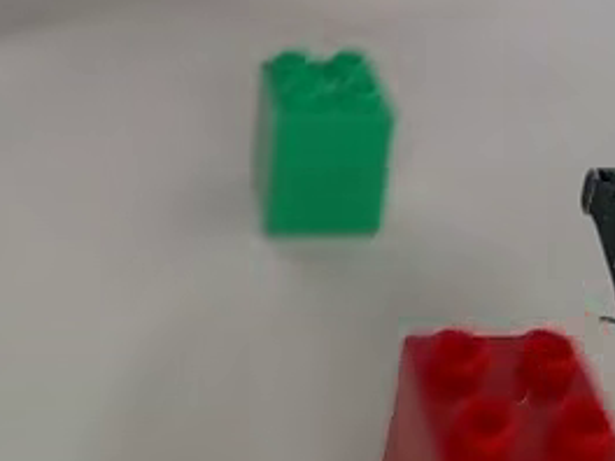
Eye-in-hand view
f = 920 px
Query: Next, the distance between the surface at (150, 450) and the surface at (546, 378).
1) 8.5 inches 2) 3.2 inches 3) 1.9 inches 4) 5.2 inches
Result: 2) 3.2 inches
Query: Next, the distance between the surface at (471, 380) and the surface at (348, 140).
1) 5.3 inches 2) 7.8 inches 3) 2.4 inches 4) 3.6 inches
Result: 4) 3.6 inches
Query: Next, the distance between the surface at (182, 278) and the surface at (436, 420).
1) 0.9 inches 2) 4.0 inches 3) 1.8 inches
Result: 2) 4.0 inches
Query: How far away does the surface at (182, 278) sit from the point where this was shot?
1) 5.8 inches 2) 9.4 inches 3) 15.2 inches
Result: 2) 9.4 inches
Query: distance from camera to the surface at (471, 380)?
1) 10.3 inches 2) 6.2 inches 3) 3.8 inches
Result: 2) 6.2 inches
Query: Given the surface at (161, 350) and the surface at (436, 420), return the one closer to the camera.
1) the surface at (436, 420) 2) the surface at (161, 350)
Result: 1) the surface at (436, 420)
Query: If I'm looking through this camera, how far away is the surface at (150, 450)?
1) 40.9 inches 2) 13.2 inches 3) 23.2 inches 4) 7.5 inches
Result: 4) 7.5 inches
